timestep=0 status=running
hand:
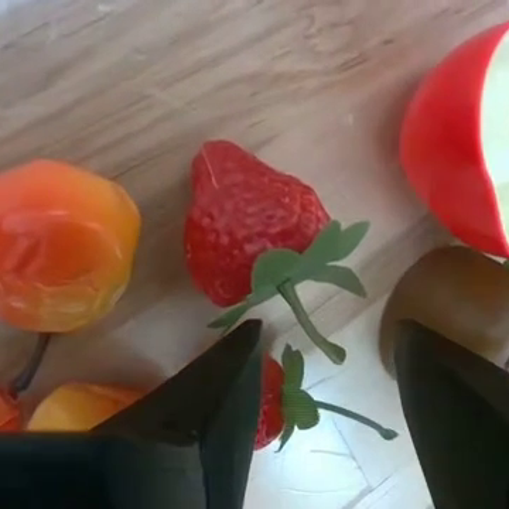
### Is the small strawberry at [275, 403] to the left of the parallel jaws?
Yes.

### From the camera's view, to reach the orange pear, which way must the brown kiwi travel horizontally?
left

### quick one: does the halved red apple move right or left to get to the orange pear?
left

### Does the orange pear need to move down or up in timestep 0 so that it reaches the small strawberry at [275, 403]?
down

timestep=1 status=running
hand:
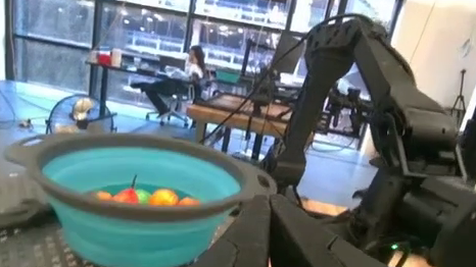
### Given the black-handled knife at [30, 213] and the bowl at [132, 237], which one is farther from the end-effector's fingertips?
black-handled knife

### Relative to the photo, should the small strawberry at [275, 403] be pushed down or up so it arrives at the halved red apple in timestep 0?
up

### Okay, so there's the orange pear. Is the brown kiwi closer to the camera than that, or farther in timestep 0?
farther

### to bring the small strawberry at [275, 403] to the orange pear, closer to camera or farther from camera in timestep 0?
closer

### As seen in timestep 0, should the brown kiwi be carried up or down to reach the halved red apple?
up

